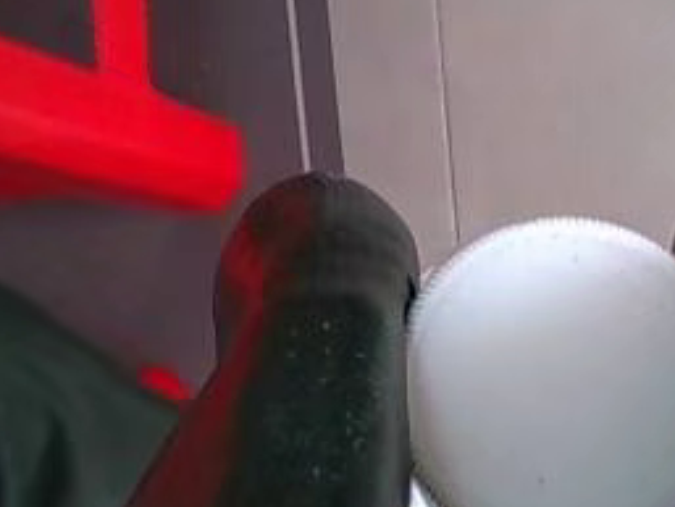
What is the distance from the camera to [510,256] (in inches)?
3.37

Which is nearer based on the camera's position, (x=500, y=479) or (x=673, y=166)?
(x=500, y=479)

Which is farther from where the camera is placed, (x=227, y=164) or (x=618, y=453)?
(x=227, y=164)

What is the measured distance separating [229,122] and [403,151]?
0.425 feet

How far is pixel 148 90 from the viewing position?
69.9 cm

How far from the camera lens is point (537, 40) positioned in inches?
28.48

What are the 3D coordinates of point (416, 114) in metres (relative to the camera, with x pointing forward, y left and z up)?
(0.761, -0.058, 0.100)

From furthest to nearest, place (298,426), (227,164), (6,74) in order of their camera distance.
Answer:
(227,164)
(6,74)
(298,426)

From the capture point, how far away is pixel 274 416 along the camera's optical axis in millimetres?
65

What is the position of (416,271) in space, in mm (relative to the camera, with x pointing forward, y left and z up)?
(93, -7, -2)

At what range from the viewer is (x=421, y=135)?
29.82 inches

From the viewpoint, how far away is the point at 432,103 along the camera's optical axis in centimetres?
75.6

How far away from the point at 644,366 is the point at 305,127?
69.9 centimetres

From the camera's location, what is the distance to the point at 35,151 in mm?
633

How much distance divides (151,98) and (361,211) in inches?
24.62

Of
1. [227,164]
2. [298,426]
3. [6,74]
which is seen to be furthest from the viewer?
[227,164]

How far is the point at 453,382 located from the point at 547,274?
12mm

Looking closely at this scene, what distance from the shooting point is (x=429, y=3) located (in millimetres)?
762

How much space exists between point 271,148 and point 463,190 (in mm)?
144

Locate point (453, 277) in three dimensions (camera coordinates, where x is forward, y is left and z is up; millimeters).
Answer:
(86, -9, -2)

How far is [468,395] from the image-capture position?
0.082 metres

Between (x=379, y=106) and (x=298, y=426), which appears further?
(x=379, y=106)

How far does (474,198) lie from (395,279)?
65.7 centimetres
